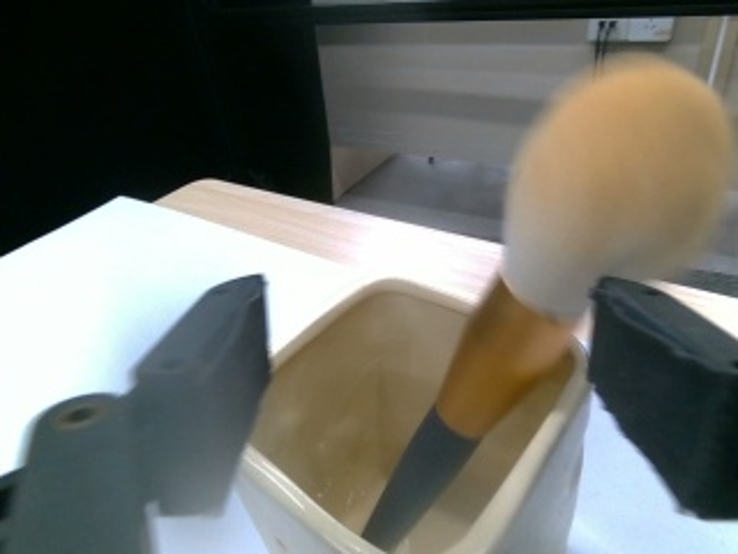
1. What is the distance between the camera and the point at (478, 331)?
13.1 cm.
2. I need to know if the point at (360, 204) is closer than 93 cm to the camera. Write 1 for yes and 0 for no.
0
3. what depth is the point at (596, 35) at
111.7 cm.
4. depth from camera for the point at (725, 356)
6.4 cm.
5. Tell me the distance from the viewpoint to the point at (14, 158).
116.4 cm.
